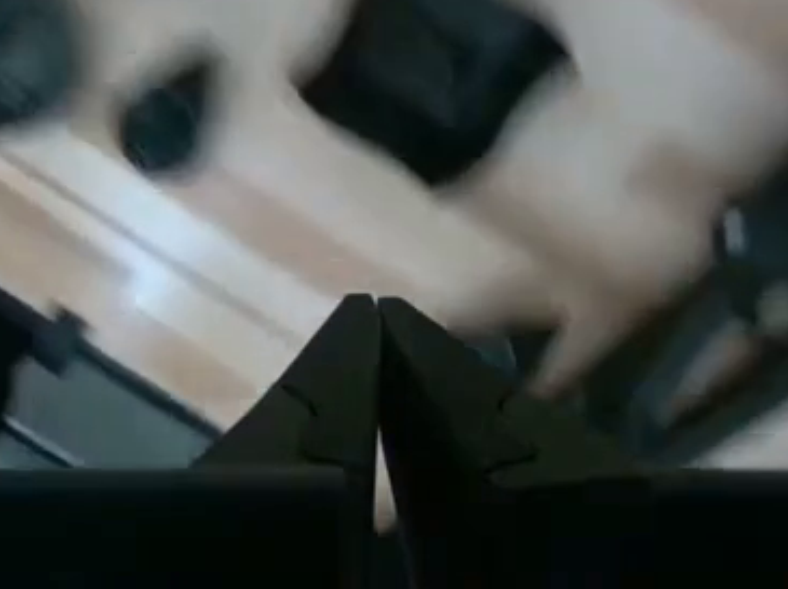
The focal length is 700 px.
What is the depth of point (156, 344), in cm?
43.8
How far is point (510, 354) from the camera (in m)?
0.370
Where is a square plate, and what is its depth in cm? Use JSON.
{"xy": [435, 57], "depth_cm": 30.1}
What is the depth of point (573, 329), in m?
0.357
